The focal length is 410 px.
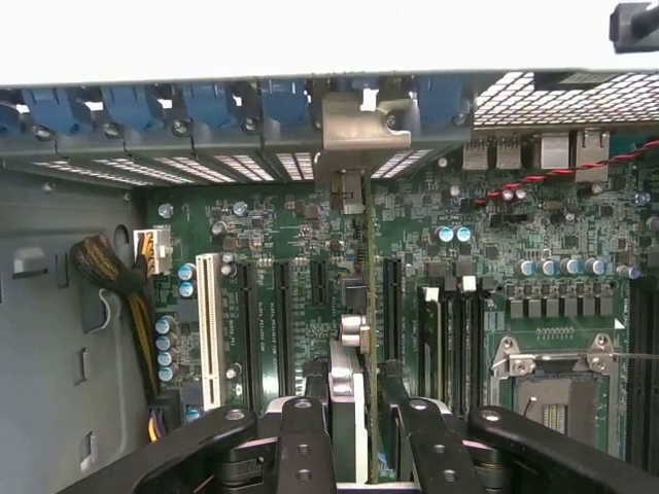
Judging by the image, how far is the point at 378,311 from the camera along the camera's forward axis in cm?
23.0

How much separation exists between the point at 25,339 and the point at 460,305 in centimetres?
20.2

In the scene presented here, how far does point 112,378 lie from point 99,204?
0.086 m

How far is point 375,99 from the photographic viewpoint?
0.371 ft

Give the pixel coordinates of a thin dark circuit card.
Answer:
(369, 310)

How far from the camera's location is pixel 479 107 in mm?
161

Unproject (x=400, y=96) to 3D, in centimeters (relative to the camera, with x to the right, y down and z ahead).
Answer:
(2.0, -4.4, 11.5)

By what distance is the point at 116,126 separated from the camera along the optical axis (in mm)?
118

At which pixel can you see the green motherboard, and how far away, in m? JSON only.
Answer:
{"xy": [299, 247], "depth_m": 0.230}

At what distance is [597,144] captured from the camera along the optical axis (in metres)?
0.199

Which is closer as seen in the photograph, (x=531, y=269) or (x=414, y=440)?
(x=414, y=440)

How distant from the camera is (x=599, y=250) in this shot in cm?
23.2

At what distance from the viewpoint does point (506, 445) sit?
9.2 cm

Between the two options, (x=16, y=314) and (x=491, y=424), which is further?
(x=16, y=314)

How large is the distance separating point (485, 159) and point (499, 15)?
5.69 inches

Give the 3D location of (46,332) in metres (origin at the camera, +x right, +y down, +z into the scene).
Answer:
(-0.108, 0.031, 0.154)

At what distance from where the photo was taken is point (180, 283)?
22.6cm

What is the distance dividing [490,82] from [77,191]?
16.9cm

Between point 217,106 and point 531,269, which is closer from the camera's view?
point 217,106
